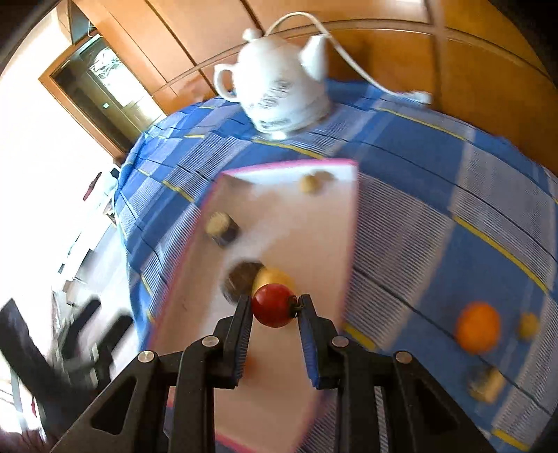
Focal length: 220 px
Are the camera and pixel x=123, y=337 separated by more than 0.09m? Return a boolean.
True
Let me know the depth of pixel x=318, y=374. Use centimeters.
Around 6.5cm.
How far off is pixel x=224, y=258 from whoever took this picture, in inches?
Around 9.8in.
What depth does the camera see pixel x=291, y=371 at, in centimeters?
Around 16.0cm.
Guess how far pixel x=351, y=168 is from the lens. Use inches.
Around 8.1in.
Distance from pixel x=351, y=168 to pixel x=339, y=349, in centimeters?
Around 18.7cm.
